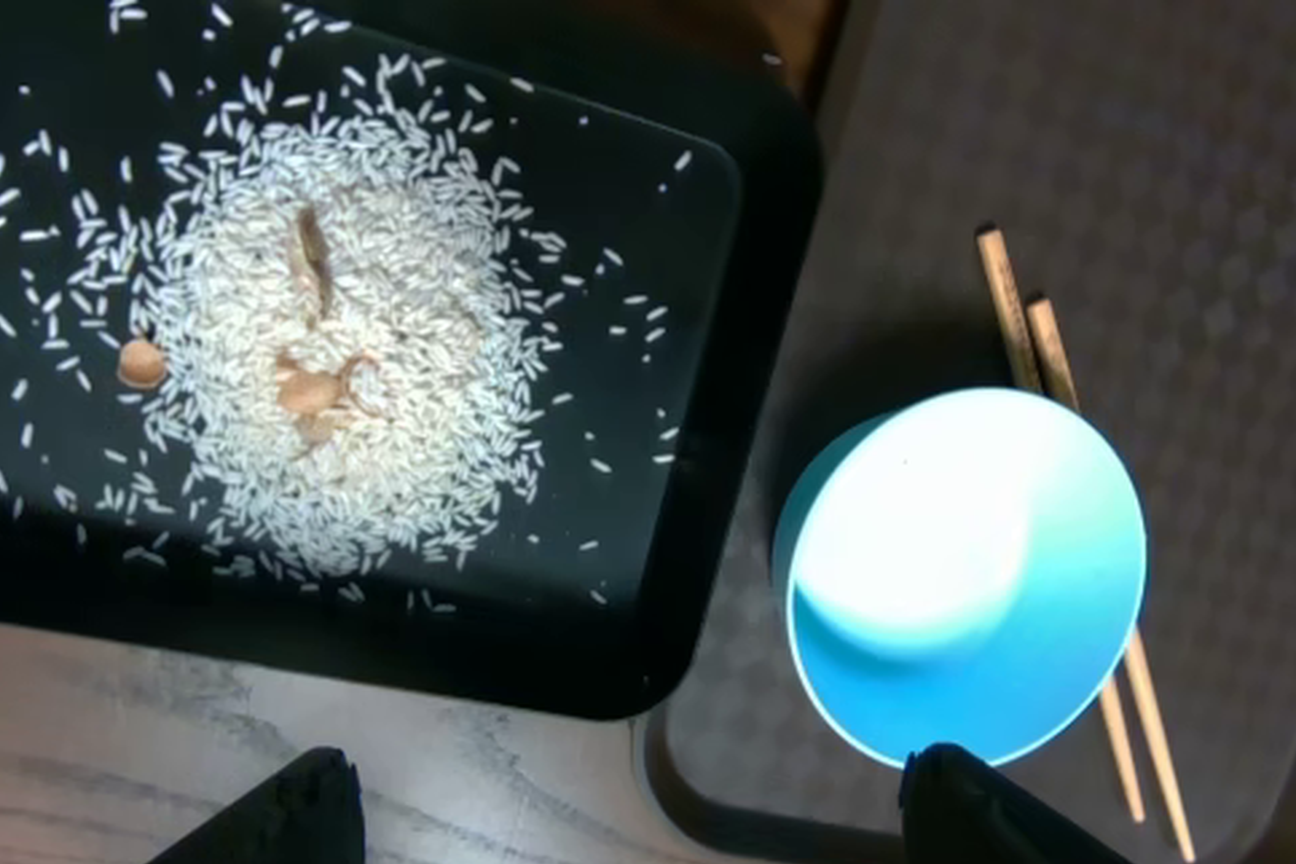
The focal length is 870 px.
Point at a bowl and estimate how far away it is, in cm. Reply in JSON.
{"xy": [961, 519], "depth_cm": 30.5}
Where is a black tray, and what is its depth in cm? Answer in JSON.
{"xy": [532, 648], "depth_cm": 28.5}
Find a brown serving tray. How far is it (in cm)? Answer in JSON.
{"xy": [1214, 151], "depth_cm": 30.7}
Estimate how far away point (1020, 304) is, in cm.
30.2
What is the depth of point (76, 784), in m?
0.271
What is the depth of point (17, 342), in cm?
24.3
